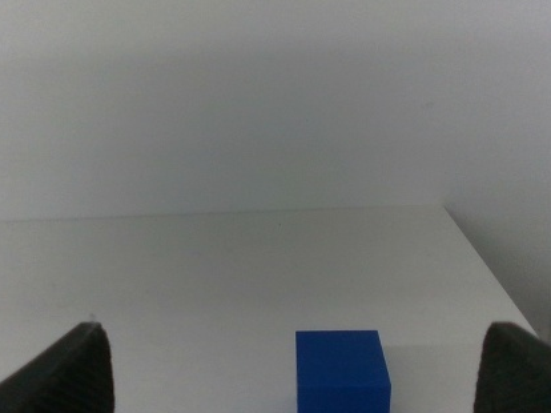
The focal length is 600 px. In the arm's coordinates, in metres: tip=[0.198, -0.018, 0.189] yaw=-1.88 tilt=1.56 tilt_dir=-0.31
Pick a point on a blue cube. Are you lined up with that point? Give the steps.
Blue cube: pixel (344, 387)
Where the gripper would land if it went straight down: below the image
Gap right in the image ≈ 0.032 m
Gap up in the image ≈ 0.163 m
Image right, in the arm's axes = (cos(yaw), sin(yaw)) = (cos(-1.88), sin(-1.88)) = (-0.304, -0.953)
Image up, in the arm's axes = (-sin(yaw), cos(yaw)) = (0.953, -0.304)
Move = gap right × image right + gap up × image up = 0.032 × (-0.304, -0.953) + 0.163 × (0.953, -0.304) = (0.146, -0.080) m
New position = tip + move = (0.198, -0.018) + (0.146, -0.080) = (0.344, -0.098) m
Distance to move = √(0.146² + (-0.080)²) = 0.166 m
Lined up (within 0.02 m)? 0.166 ≥ 0.02, so no
